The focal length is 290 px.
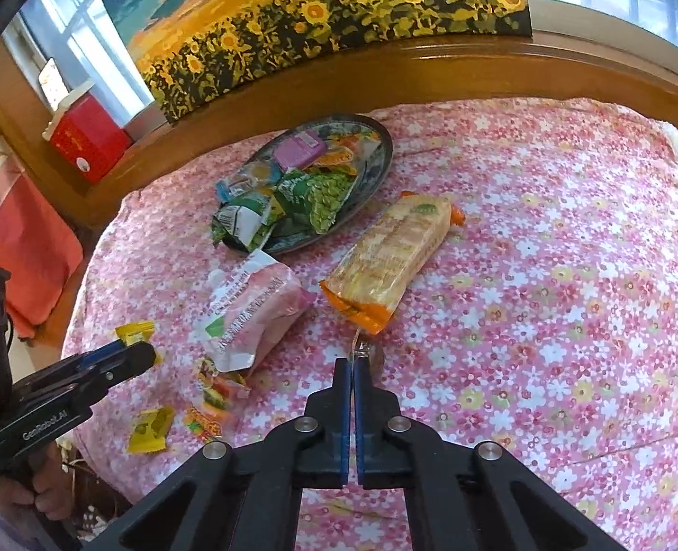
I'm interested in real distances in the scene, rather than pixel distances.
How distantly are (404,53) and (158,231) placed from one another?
35.7 centimetres

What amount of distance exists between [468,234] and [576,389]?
0.11 m

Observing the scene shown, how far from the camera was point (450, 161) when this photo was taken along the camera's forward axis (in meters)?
0.21

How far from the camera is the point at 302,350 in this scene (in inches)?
6.64

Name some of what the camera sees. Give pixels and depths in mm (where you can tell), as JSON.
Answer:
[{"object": "long orange cracker pack", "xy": [391, 257], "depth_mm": 158}, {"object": "red box", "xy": [85, 137]}]

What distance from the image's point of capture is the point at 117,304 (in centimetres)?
28.0

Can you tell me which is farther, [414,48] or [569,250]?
[414,48]

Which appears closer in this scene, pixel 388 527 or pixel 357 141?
pixel 388 527

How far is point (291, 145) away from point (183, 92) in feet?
0.72

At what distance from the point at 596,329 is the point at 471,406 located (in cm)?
8.2

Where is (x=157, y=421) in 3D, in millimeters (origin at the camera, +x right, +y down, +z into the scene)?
(-133, 103, 161)

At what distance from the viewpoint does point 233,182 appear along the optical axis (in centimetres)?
27.2

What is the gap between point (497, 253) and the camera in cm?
15.6

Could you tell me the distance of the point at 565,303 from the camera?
0.402 ft

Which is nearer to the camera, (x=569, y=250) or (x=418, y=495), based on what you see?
(x=418, y=495)

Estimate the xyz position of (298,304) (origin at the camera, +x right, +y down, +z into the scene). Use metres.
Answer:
(-0.023, 0.016, 0.159)

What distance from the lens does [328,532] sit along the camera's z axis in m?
0.09

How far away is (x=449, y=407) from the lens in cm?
12.5
